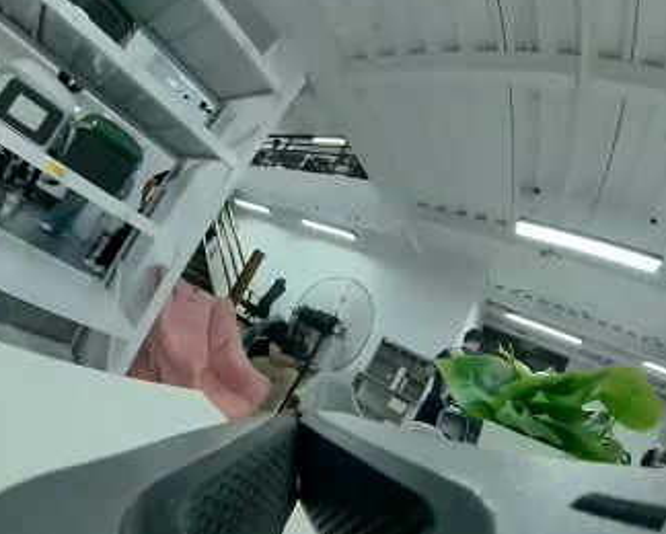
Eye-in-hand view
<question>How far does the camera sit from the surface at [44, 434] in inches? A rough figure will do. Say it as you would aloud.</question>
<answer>eight inches</answer>
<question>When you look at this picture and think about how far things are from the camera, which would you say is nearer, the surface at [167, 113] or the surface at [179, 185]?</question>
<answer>the surface at [167, 113]</answer>
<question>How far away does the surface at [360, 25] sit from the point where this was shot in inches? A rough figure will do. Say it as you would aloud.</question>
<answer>seventy-two inches</answer>
